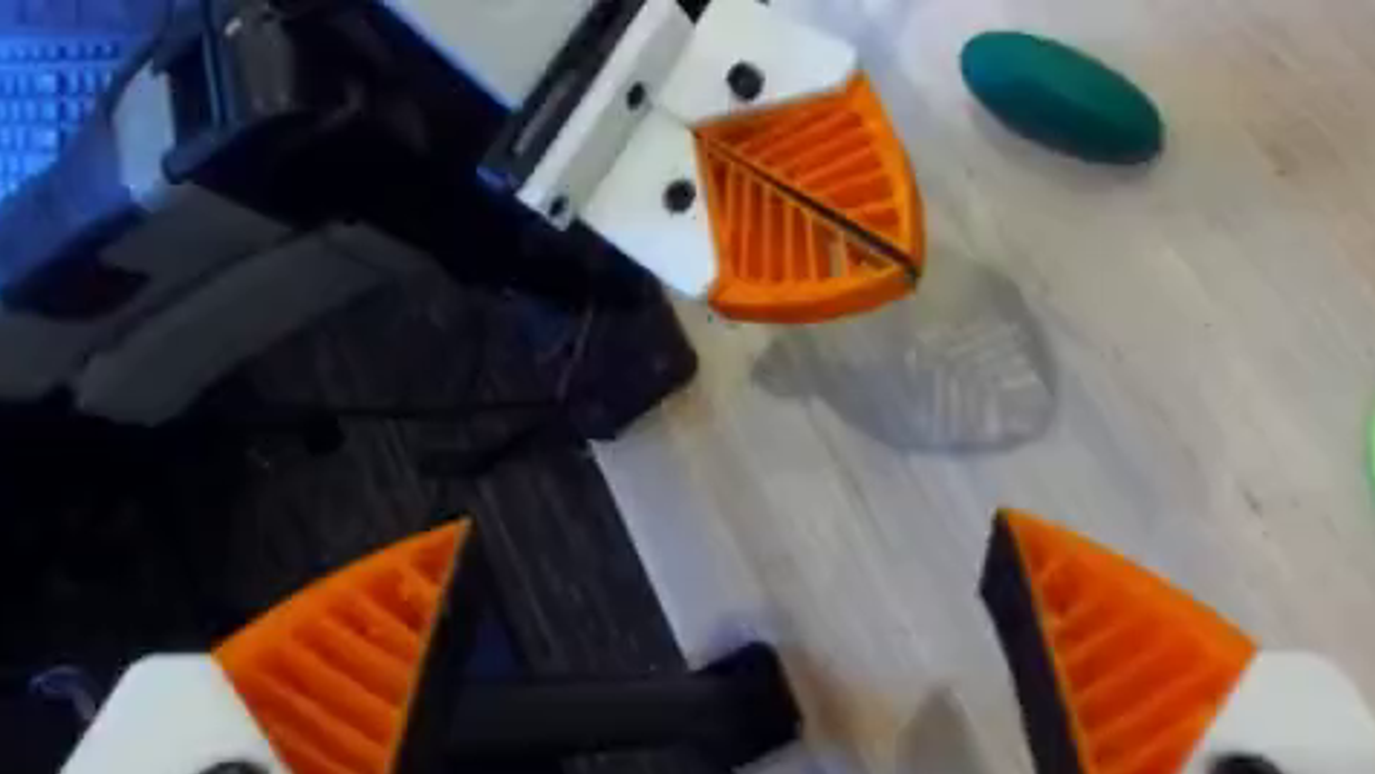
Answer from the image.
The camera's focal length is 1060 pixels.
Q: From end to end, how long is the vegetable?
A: 0.093 meters
